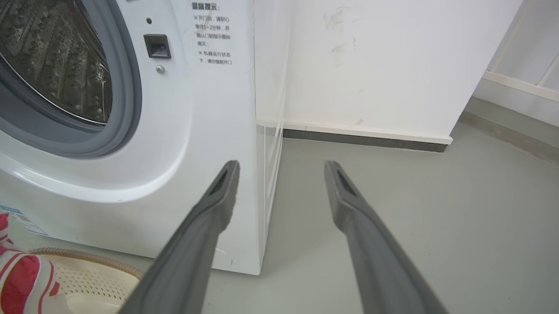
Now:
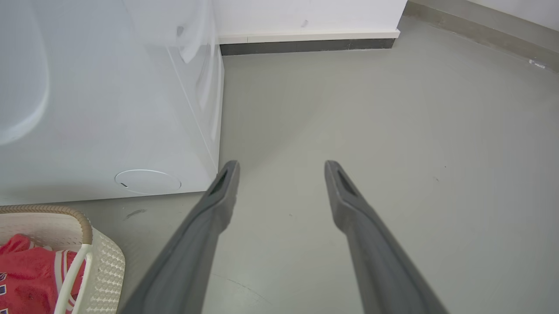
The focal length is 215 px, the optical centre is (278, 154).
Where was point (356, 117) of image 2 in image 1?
[407, 220]
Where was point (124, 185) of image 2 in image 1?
hidden
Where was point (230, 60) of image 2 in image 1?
[288, 143]
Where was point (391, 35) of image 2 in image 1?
[444, 141]
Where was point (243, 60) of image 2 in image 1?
[299, 144]
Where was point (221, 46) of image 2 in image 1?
[283, 130]
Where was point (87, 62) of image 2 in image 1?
[207, 164]
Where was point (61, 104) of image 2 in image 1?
[170, 185]
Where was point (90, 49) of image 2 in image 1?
[213, 157]
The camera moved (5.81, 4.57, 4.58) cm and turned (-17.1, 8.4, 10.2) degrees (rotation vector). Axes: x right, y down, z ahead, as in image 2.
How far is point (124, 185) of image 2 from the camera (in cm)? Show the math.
Same point in image 1: hidden, so can't triangulate
Estimated depth ≈ 41.2 cm
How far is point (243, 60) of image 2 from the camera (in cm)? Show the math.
Same point in image 1: (299, 144)
Lens distortion: small
Corrected for the turn = (299, 144) rotated by (17.1, -8.4, -10.2) degrees = (259, 76)
Parallax in x = 259 − 243 = 16 px
Pixels from centre = 259 − 278 = -19 px
Depth = (focal length × move right − pixels from centre × move ahead) ÷ parallax = (215 × 5.81 − (-19) × 4.58) ÷ 16 = (1249.15 − (-87.02)) ÷ 16 = 1336.17 ÷ 16 = 83.5 cm
